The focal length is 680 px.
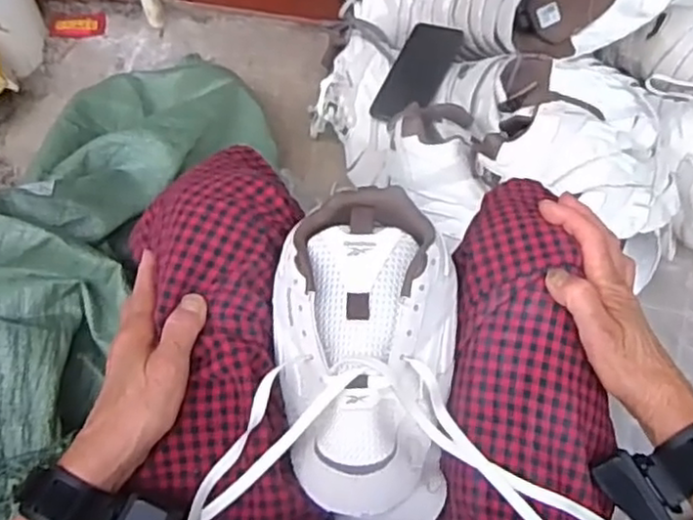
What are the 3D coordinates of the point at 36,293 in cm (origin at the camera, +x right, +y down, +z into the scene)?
(-27.0, 3.1, 60.5)

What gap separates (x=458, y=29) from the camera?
3.112 feet

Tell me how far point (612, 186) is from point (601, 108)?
0.592 feet

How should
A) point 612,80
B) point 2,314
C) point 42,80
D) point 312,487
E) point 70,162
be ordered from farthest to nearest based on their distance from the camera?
1. point 42,80
2. point 612,80
3. point 70,162
4. point 2,314
5. point 312,487

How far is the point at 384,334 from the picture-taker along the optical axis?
0.446 m

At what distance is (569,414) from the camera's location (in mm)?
443

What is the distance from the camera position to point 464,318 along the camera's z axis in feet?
1.583

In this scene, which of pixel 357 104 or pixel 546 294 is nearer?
pixel 546 294

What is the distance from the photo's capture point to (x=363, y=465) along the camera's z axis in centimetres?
42.7

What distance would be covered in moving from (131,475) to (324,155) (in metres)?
0.673

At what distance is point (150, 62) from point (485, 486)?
3.102ft

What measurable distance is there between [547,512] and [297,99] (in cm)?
79.9

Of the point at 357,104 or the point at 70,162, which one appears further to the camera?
the point at 357,104

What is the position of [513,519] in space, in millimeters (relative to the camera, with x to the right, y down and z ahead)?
(111, 172, 431)

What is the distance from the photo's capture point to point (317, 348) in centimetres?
44.7

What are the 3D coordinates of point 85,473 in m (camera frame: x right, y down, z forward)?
(-0.161, 0.133, 0.416)

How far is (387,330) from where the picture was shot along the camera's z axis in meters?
0.446

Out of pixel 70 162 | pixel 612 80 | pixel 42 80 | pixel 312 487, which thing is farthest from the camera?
pixel 42 80

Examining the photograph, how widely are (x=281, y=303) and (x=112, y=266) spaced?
0.219 metres

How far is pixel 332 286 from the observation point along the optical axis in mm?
457

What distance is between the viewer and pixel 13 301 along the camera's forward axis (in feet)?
1.952

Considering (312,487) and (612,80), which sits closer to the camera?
(312,487)

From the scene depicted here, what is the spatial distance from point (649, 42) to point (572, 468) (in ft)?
2.386
